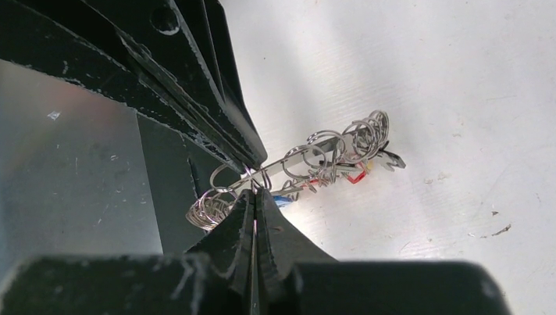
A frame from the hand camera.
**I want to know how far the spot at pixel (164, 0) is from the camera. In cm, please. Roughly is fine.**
9 cm

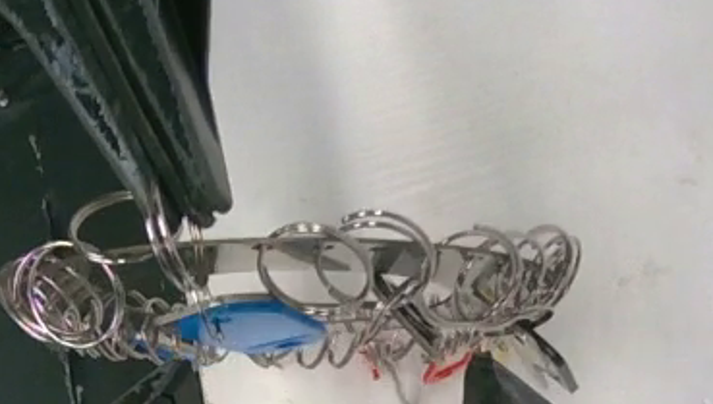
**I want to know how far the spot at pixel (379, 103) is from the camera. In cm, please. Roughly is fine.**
40 cm

